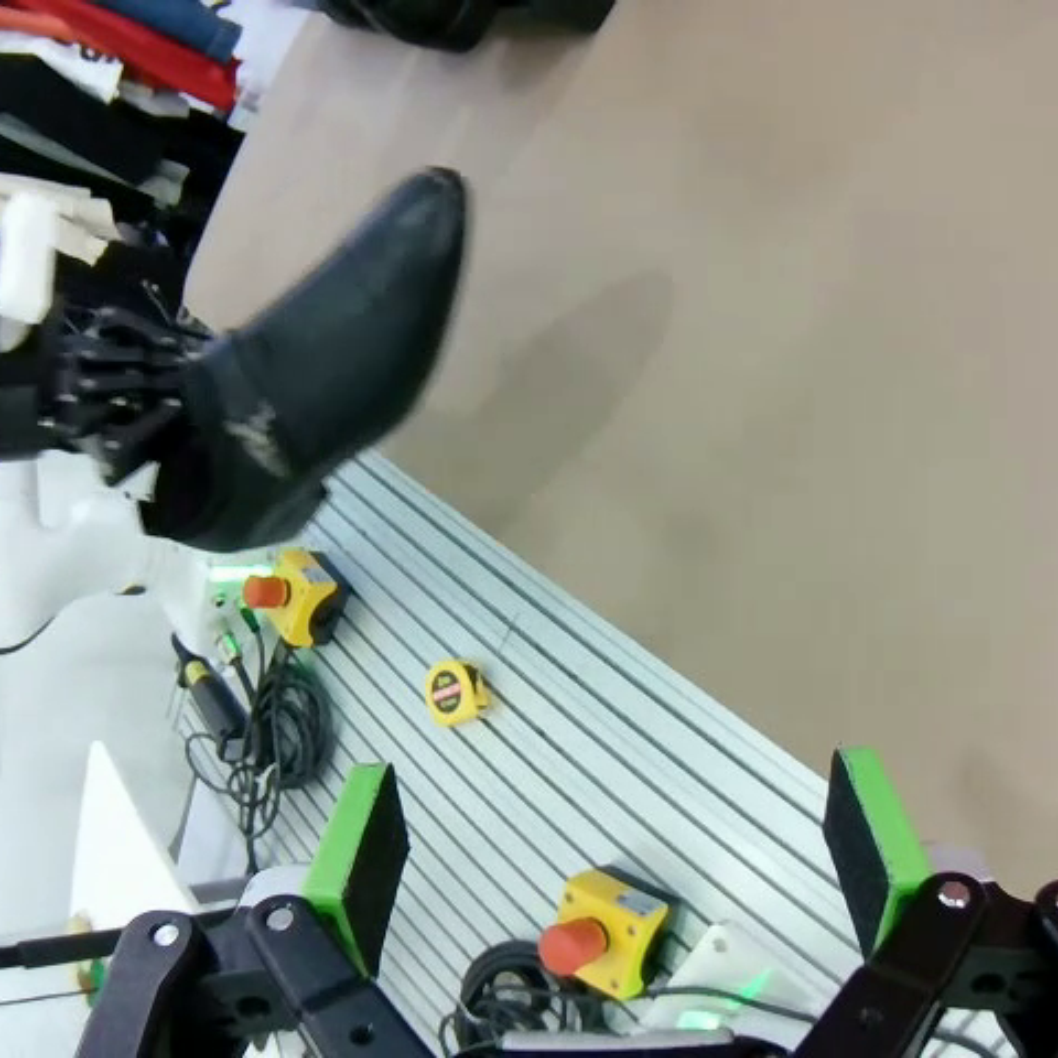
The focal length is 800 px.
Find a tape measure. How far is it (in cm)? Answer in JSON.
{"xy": [459, 695], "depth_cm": 70.3}
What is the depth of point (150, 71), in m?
1.259
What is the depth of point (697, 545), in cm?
44.5
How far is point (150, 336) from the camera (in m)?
0.397
